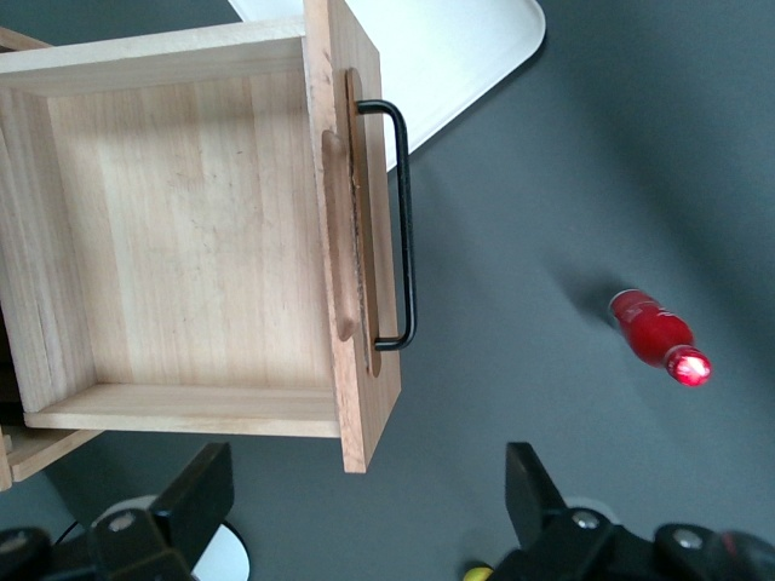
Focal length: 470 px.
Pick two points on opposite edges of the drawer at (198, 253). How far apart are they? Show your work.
True size ≈ 28.9 cm
Opposite edges: (194, 29), (202, 432)
Size in the image = √((202 - 194)² + (432 - 29)²) = 403 px
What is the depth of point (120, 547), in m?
0.087
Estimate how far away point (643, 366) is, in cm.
54.7
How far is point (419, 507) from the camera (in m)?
0.651
